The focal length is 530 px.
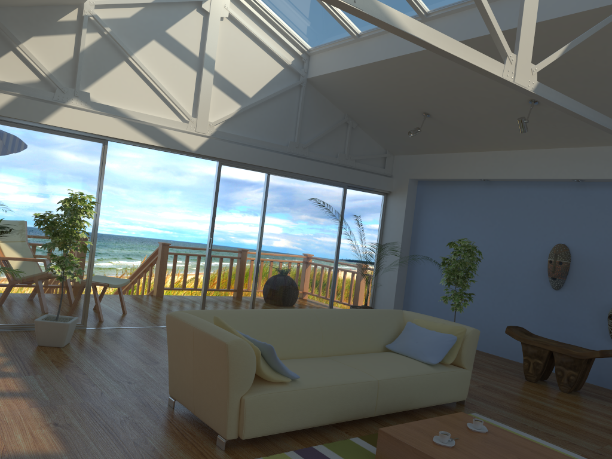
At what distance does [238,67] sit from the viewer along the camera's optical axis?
637cm

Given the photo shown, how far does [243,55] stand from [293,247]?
249 centimetres

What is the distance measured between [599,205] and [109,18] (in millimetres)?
5585

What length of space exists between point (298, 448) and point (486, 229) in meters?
4.63

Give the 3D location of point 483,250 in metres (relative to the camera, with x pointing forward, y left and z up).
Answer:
(6.92, -2.32, -0.27)

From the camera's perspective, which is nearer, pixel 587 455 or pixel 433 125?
pixel 587 455

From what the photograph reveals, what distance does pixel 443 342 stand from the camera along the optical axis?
4.27 meters

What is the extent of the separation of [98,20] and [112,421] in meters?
3.96

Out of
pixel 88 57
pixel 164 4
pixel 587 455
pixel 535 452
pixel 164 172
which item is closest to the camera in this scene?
pixel 535 452

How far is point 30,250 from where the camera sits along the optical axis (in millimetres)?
5173

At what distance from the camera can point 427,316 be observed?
4.77 meters

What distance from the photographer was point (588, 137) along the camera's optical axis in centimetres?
562

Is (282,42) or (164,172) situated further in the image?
(164,172)

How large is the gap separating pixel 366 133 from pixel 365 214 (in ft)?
3.88

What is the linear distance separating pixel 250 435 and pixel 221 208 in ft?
12.0

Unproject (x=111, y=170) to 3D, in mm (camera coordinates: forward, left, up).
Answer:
(11932, 4380, 1339)

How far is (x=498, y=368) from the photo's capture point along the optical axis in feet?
19.5

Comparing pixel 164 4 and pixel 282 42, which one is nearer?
pixel 164 4

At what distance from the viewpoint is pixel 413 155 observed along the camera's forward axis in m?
7.75

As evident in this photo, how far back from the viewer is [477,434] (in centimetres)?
317

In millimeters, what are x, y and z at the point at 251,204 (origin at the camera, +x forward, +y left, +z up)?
(6604, 674, 309)

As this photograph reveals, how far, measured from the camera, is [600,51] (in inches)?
175

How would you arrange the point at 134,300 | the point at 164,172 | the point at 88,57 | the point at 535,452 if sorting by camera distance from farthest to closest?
the point at 164,172, the point at 134,300, the point at 88,57, the point at 535,452
